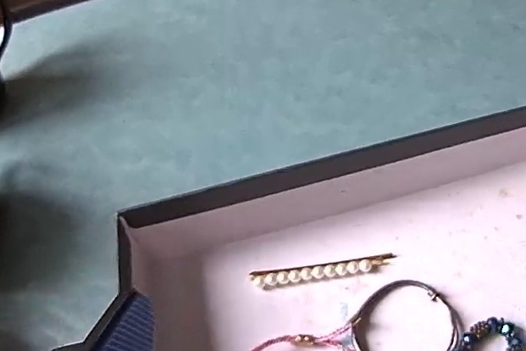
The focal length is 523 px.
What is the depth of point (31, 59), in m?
0.403
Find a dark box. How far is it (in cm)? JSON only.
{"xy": [368, 170], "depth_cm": 25.6}
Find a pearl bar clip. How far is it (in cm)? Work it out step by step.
Location: (322, 272)
Edges: (251, 281), (386, 265)
Span in pixels = √((386 - 251)² + (281 - 265)²) = 136 px
True span ≈ 6.5 cm
Distance = focal length × true span / span in pixels = 523 × 6.5 / 136 = 25.0 cm
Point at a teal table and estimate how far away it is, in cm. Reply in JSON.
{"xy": [343, 42], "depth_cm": 39.1}
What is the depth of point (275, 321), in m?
0.225
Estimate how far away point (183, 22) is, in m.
0.425
